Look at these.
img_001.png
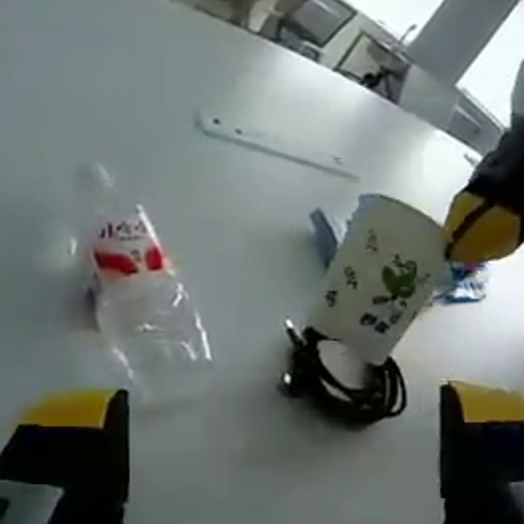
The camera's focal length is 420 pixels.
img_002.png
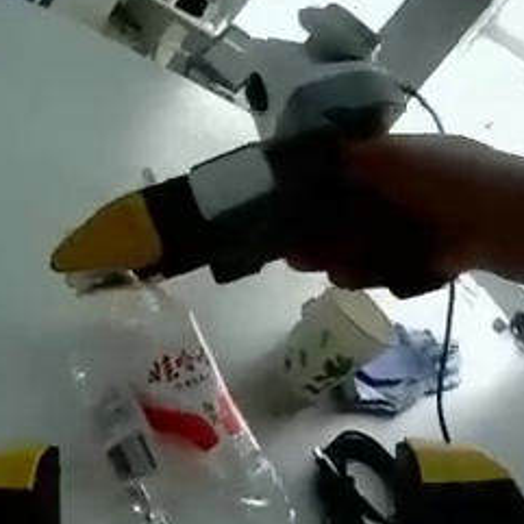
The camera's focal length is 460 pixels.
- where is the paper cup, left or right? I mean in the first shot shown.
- right
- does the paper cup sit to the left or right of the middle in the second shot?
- right
